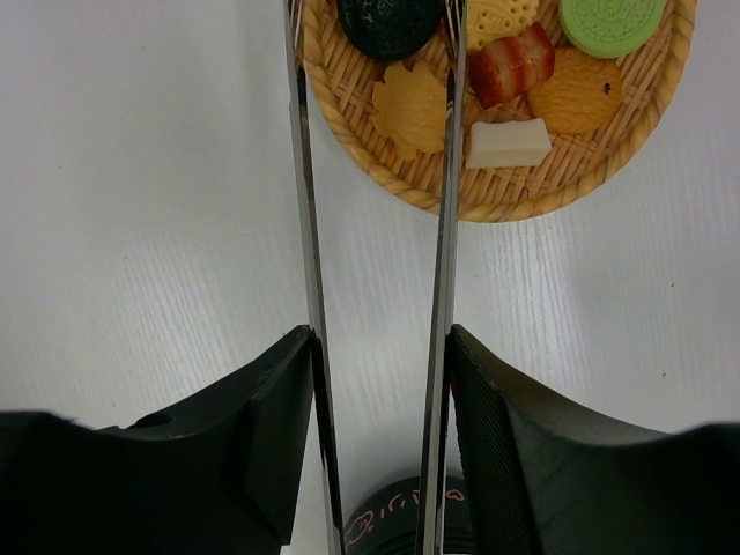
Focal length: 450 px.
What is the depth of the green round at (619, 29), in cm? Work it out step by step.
True span ≈ 4.1 cm
Edges: (563, 29), (656, 29)
Span in the image = 656 - 563 = 93 px
Depth = focal length * true span / span in the image = 450 * 4.1 / 93 = 19.8 cm
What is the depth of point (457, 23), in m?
0.20
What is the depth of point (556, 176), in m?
0.22
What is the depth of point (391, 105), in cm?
20.4
